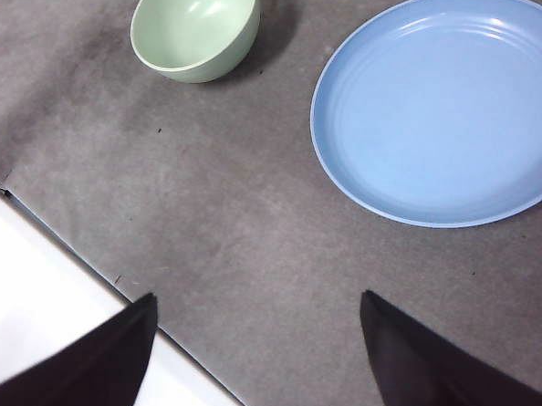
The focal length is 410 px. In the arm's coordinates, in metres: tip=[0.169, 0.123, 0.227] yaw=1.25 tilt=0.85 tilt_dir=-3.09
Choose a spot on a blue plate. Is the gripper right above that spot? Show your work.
Blue plate: at (427, 103)
Where the gripper would land: (366, 351)
Gap right in the picture ~ 0.069 m
Gap up in the picture ~ 0.192 m
Picture right, in the arm's axes = (cos(yaw), sin(yaw)) = (cos(1.25), sin(1.25)) = (0.315, 0.949)
Picture up, in the arm's axes = (-sin(yaw), cos(yaw)) = (-0.949, 0.315)
Move = gap right * picture right + gap up * picture up = 0.069 * (0.315, 0.949) + 0.192 * (-0.949, 0.315) = (-0.160, 0.126) m
Goal = tip + move = (0.169, 0.123) + (-0.160, 0.126) = (0.009, 0.249) m
Length of the move = sqrt((-0.160)**2 + 0.126**2) = 0.204 m
Lined up (within 0.02 m)? 0.204 >= 0.02, so no
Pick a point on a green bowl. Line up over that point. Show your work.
Green bowl: at (192, 35)
Where the gripper would land: (366, 351)
Gap right in the picture ~ -0.153 m
Gap up in the picture ~ 0.333 m
Picture right, in the arm's axes = (cos(yaw), sin(yaw)) = (cos(1.25), sin(1.25)) = (0.315, 0.949)
Picture up, in the arm's axes = (-sin(yaw), cos(yaw)) = (-0.949, 0.315)
Move = gap right * picture right + gap up * picture up = -0.153 * (0.315, 0.949) + 0.333 * (-0.949, 0.315) = (-0.364, -0.040) m
Goal = tip + move = (0.169, 0.123) + (-0.364, -0.040) = (-0.195, 0.083) m
Length of the move = sqrt((-0.364)**2 + (-0.040)**2) = 0.366 m
Lined up before moving (within 0.02 m)? 0.366 >= 0.02, so no
